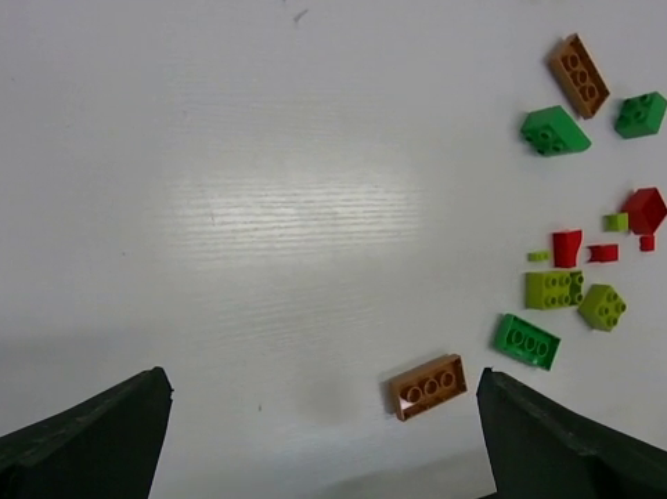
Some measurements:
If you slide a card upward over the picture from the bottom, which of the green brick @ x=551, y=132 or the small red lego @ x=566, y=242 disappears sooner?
the small red lego
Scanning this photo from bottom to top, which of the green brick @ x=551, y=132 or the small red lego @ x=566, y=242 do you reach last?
the green brick
